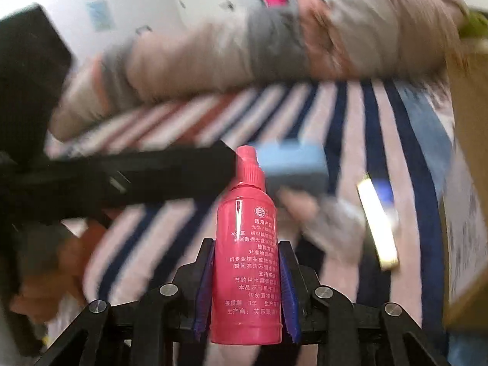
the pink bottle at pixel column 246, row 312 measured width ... 1.0 inches
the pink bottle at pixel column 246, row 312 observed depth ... 3.2 inches
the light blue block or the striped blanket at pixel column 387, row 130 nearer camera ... the light blue block
